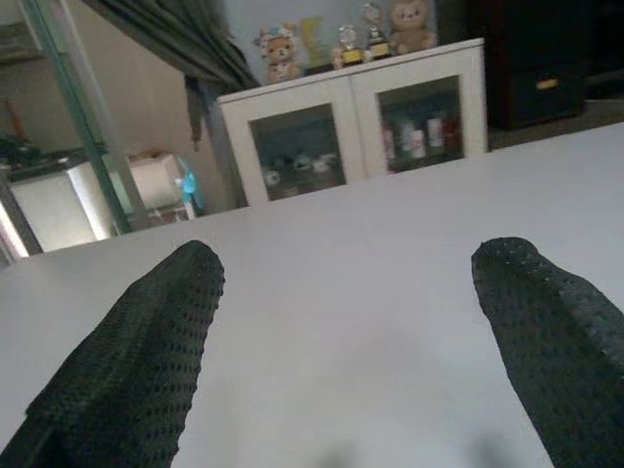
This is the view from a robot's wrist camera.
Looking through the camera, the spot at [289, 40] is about 112 cm away.
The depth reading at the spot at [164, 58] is 112 cm.
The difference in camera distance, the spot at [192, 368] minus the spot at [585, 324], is 2 cm.
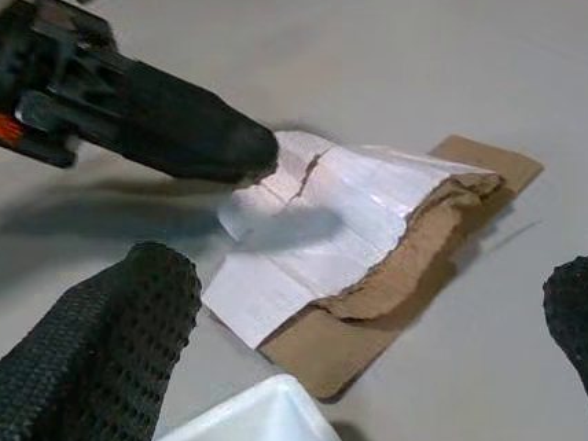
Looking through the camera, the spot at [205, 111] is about 23 cm away.
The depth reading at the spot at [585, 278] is 9 cm.
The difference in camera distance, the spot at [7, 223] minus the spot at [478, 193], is 7 cm.
